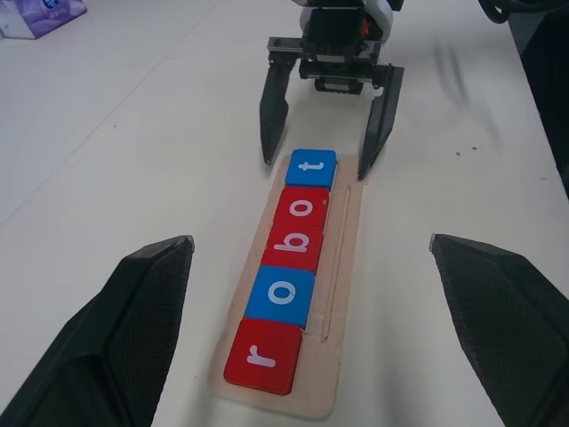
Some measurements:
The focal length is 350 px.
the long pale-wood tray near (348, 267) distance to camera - 19.1 cm
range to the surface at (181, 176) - 27.1 cm
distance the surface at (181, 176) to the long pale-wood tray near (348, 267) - 15.0 cm
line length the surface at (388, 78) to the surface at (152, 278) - 21.6 cm
